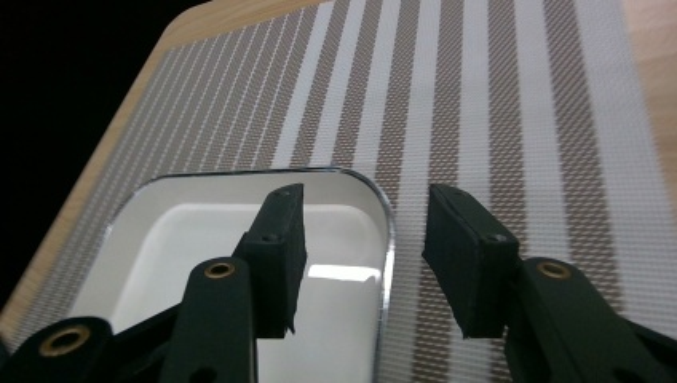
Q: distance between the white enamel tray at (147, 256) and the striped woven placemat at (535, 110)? 19.4cm.
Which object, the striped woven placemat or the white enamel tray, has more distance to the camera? The white enamel tray.
